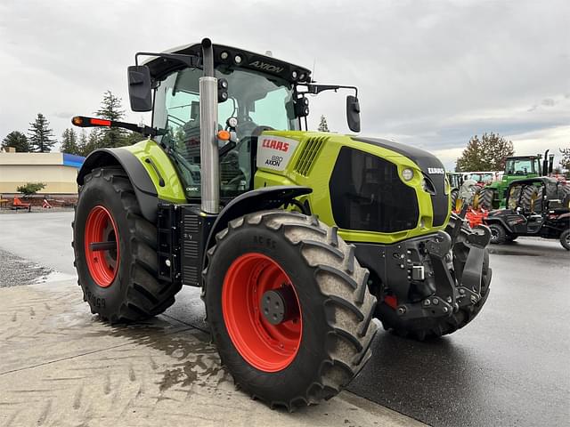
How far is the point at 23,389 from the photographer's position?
3068mm

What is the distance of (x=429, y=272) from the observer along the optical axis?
10.1 feet

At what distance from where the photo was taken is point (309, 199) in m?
3.52

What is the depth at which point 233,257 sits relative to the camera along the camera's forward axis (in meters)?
3.03

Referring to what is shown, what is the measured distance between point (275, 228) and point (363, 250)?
0.76 m

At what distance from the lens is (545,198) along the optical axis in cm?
1195

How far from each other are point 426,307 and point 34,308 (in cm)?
445

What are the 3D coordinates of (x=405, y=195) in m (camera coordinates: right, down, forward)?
(0.84, -0.13, 3.11)

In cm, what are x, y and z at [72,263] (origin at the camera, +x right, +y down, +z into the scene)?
(-414, 98, 870)

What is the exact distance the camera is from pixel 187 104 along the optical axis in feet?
13.9

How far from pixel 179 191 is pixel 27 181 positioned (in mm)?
45732

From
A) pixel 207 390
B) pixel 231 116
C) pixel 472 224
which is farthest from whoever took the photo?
pixel 472 224

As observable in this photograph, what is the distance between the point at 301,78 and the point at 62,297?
407 cm

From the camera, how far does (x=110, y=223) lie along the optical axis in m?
4.88

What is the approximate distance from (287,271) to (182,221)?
1530 mm

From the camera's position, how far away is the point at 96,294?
15.0 feet

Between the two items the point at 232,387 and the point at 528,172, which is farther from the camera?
the point at 528,172

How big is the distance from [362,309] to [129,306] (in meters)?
2.53

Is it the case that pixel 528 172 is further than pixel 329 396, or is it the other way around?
pixel 528 172

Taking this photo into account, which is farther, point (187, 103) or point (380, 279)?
point (187, 103)

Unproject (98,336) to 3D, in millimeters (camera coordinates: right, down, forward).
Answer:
(-1741, 1151, 4164)

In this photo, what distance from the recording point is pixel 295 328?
3188 millimetres

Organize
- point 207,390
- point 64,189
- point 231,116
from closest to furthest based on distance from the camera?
point 207,390, point 231,116, point 64,189
